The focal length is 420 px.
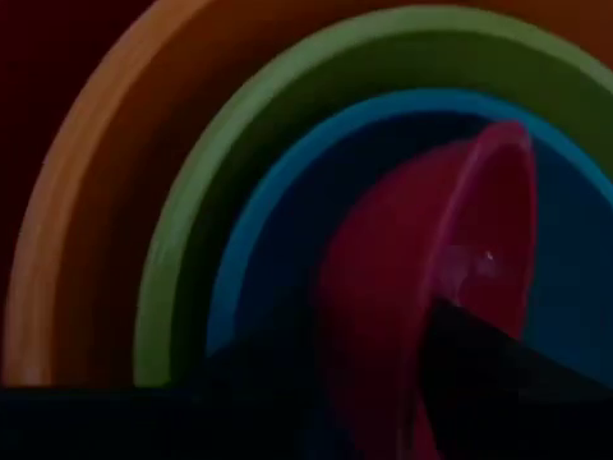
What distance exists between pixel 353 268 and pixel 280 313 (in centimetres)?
1.8

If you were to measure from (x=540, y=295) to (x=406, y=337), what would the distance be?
8.4cm

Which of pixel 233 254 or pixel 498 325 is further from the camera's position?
pixel 498 325

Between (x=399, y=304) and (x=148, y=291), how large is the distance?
4.9 centimetres

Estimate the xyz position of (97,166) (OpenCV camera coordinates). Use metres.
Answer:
(-0.042, -0.013, 0.084)

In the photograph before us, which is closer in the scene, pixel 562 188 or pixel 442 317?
pixel 442 317

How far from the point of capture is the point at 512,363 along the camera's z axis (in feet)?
0.211

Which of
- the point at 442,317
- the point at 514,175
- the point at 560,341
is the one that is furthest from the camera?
the point at 560,341

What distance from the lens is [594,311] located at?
0.129m

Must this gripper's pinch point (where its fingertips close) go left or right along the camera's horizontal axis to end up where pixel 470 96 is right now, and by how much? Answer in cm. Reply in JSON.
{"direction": "right", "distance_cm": 3.2}

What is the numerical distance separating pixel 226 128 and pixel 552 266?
111mm

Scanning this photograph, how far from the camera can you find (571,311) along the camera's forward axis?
0.132 metres

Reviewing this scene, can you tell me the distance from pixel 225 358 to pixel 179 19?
0.073m

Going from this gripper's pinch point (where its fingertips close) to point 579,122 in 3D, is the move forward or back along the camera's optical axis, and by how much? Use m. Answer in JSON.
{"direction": "forward", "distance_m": 0.025}

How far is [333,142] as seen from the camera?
0.101m

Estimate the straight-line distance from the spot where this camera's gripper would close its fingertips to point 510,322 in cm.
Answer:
5.4

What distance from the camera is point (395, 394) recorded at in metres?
0.077

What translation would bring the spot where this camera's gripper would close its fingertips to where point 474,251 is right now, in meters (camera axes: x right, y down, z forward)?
(0.039, -0.012, 0.018)

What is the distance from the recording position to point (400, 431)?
77 mm

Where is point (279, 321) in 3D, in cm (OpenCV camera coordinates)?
(-0.5, 1.8, 8.3)

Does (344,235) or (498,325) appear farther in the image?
(498,325)

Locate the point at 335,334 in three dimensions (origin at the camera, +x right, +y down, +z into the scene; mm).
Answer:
(6, 22, 88)

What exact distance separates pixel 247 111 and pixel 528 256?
0.091 m

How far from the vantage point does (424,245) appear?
0.257 feet

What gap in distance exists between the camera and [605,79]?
0.418 feet

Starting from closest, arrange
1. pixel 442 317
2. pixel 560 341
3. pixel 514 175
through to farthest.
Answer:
pixel 442 317, pixel 514 175, pixel 560 341

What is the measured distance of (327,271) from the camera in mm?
96
